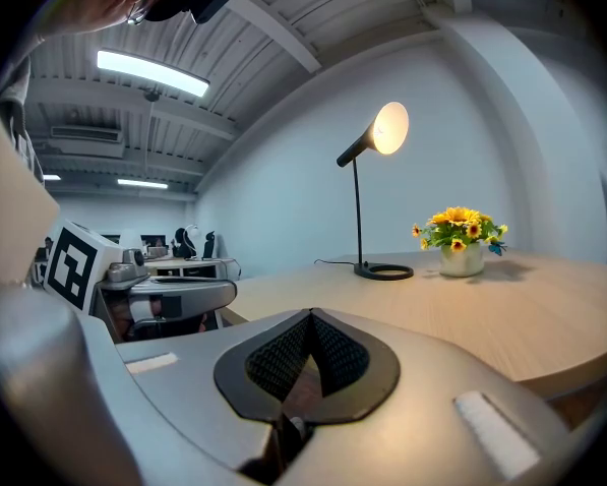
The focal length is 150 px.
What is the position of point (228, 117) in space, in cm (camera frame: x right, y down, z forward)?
(-148.8, -240.2, 227.7)

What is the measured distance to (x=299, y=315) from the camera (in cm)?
9.8

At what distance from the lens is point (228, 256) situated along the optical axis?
2.691 meters

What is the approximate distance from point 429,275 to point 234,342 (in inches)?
17.78

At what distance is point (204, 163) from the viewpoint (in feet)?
12.304

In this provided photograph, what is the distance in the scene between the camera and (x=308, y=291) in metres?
0.354

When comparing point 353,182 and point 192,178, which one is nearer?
point 353,182

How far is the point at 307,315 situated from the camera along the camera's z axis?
0.097 metres

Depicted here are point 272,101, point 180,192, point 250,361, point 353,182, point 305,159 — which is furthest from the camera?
point 180,192

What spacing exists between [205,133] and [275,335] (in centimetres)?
412.1

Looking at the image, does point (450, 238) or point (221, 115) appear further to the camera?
point (221, 115)

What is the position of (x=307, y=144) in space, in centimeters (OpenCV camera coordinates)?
(3.6, -102.2, 142.3)

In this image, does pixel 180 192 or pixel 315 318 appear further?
pixel 180 192

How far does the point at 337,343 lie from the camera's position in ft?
0.238

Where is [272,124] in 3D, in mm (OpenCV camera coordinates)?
(-443, -1649, 1790)

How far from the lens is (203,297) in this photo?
129mm

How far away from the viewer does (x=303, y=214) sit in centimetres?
148.3

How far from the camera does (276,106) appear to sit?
166.0 cm

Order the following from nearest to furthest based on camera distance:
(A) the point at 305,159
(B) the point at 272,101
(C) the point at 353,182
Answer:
(C) the point at 353,182, (A) the point at 305,159, (B) the point at 272,101

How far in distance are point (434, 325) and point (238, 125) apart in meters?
3.660

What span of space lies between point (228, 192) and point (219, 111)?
1.582m

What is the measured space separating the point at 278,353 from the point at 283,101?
2.490 metres

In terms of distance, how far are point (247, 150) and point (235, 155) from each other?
484mm
